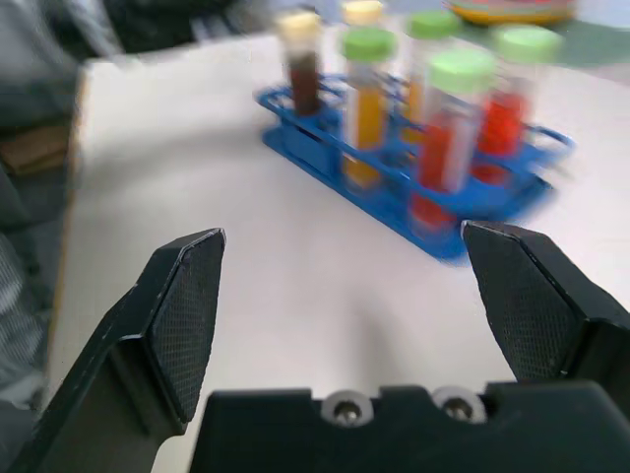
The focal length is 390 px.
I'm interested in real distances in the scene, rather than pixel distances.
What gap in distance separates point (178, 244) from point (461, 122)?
6.63 inches

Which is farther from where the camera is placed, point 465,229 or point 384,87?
point 384,87

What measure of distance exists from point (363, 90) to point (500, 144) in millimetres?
95

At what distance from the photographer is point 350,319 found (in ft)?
0.71

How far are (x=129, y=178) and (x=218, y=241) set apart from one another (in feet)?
0.92

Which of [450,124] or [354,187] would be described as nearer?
[450,124]

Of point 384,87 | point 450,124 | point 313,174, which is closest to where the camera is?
point 450,124

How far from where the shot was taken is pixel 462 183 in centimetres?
22.9

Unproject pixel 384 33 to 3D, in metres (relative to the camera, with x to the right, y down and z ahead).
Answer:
(0.046, -0.124, 0.237)

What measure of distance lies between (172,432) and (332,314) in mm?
154

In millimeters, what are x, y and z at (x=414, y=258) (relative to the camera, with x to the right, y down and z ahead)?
(68, 15, 252)

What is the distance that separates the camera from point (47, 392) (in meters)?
0.20

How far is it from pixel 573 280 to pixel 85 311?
9.82 inches

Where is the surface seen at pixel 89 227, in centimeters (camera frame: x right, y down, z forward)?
(-16.8, -0.6, 29.5)

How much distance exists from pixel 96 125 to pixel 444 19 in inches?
14.35

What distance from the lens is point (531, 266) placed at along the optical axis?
0.07 metres

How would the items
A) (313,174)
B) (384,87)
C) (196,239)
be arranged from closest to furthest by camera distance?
(196,239) → (384,87) → (313,174)

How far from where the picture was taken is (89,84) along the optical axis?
0.51 metres

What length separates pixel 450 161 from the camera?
215 millimetres

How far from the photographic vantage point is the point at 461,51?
0.20 m

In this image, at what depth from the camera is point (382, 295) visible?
22.9 cm

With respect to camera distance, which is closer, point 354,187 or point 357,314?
point 357,314

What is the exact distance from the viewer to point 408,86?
0.923 feet
